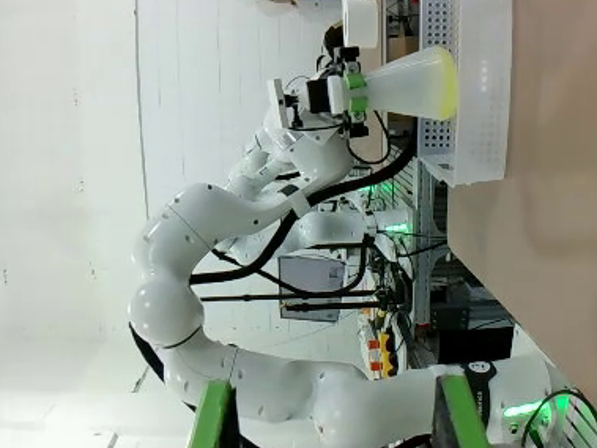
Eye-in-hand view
Operator: Compare the white-capped flask at x=416, y=85 with the point at x=372, y=313: which one is closer to the camera?
Robot: white-capped flask at x=416, y=85
Operator: What distance is the point at x=24, y=43 from the camera at in m?
Robot: 3.73
Operator: Which one is farther, camera-wise: the point at x=81, y=385 or the point at x=582, y=308?
Robot: point at x=81, y=385
Operator: What distance is the point at x=0, y=122 from the camera at in m?
Robot: 3.84
Operator: What distance separates the point at x=27, y=68 from the camera in m?
Robot: 3.78
